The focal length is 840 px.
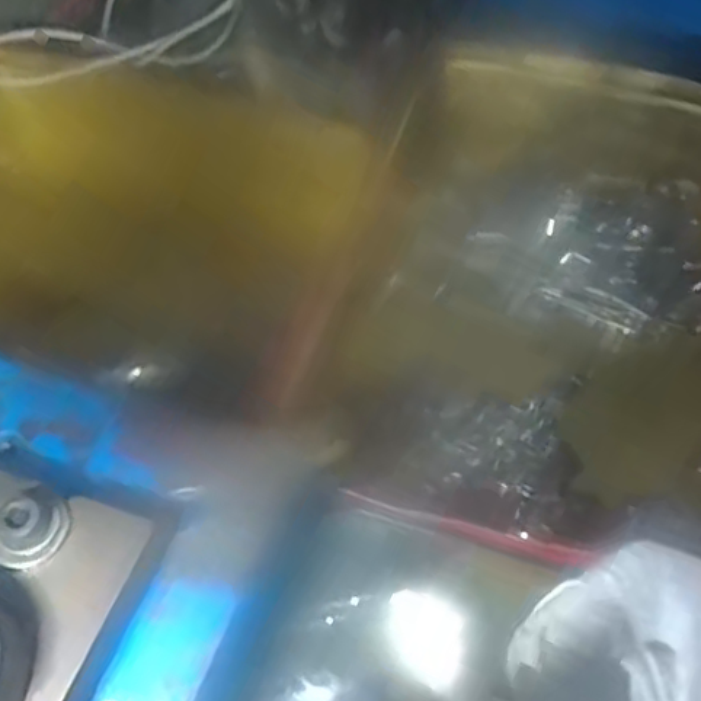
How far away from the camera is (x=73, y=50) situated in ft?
1.817

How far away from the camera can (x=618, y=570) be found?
0.256 m

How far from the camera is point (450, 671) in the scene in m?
0.342

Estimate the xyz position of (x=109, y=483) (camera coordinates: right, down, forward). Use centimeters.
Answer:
(-9.3, 5.4, 34.1)

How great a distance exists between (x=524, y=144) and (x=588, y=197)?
71mm

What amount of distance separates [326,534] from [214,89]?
320 mm

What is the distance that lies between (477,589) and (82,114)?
15.15 inches

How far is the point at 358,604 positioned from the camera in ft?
1.155

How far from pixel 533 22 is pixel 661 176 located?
0.606 ft

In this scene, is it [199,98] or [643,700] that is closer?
[643,700]

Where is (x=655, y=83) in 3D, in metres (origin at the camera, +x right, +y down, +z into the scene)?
(0.187, -0.160, 0.508)

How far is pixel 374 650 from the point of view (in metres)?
0.345

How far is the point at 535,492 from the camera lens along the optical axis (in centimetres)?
42.3

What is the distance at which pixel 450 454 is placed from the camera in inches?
17.11

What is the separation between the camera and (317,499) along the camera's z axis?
360mm

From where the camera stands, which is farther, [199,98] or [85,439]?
[199,98]

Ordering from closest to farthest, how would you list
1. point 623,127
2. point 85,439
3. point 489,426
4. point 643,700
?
point 643,700
point 85,439
point 489,426
point 623,127

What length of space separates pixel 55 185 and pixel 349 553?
0.333 metres

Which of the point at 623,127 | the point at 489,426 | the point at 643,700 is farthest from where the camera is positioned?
the point at 623,127

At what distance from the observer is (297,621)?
34.9 centimetres

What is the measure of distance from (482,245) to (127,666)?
0.310 metres

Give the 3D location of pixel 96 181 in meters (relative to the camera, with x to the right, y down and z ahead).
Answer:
(-0.157, -0.104, 0.570)
